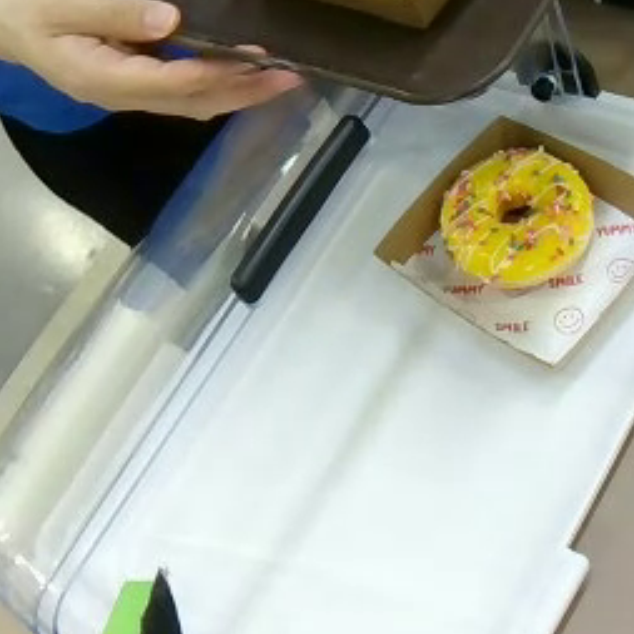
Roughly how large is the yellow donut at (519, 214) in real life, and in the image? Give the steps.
True span ~ 9.1 cm
Edge pixels: (450, 252), (584, 185)
Span in the image = sqrt((584 - 450)**2 + (252 - 185)**2) = 150 px
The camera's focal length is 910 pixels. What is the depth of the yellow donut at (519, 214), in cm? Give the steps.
Distance from the camera = focal length * true span / span in the image = 910 * 9.1 / 150 = 55.2 cm
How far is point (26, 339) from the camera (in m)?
1.928
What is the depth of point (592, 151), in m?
0.568
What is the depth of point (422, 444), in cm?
51.3
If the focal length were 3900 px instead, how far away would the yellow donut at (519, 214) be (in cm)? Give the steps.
Distance from the camera = focal length * true span / span in the image = 3900 * 9.1 / 150 = 236.6 cm
